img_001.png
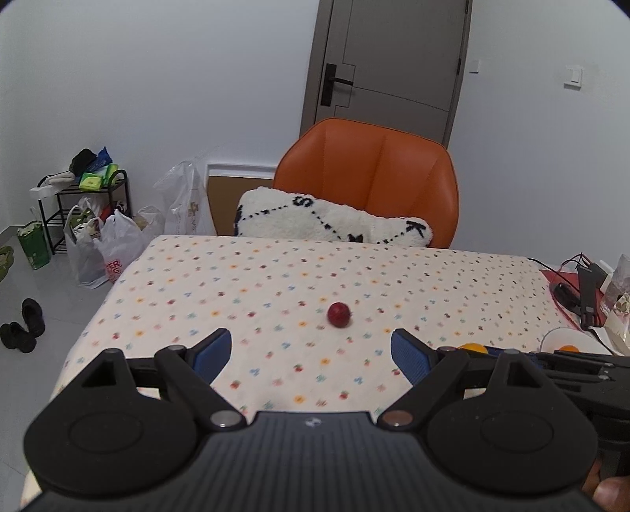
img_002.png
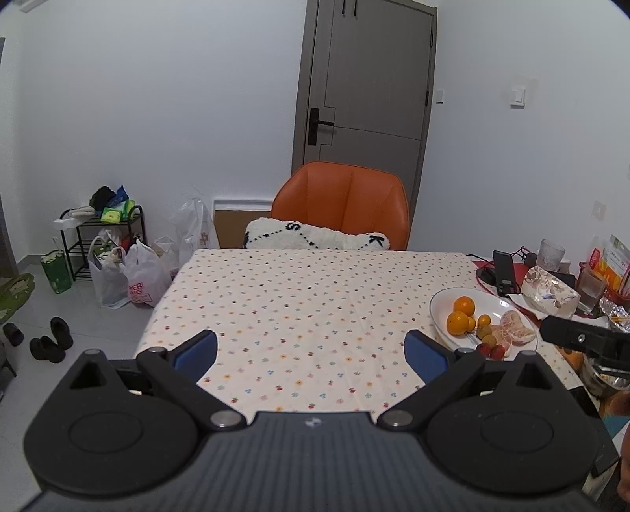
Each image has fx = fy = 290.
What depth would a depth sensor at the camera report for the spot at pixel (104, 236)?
roughly 1508 mm
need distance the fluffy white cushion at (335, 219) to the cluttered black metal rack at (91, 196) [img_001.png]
roughly 1418 mm
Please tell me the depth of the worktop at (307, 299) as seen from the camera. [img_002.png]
roughly 500 mm
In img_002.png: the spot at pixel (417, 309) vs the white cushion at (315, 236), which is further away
the white cushion at (315, 236)
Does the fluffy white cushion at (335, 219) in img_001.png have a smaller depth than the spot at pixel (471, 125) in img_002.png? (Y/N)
Y
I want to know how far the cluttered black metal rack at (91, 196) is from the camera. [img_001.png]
roughly 1245 mm
